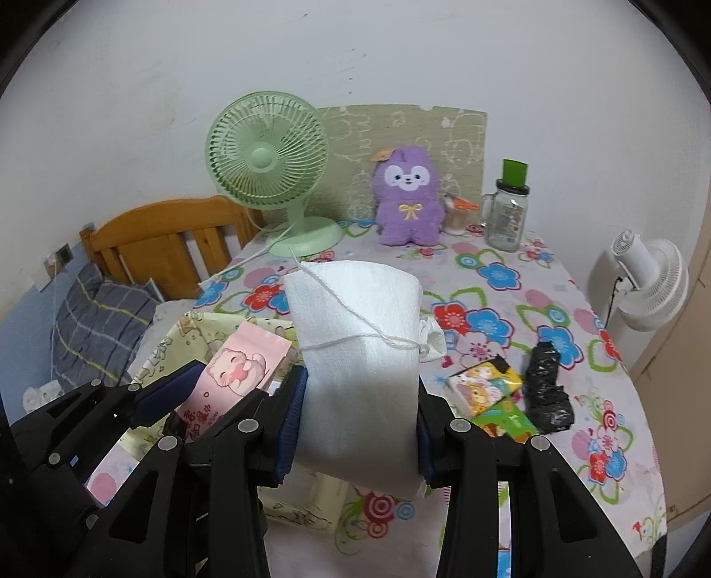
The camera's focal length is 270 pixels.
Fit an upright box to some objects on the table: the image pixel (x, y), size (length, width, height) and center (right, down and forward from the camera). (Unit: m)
black plastic bag: [549, 409], [0.096, 0.054, 0.040], [0.199, 0.106, 0.225] m

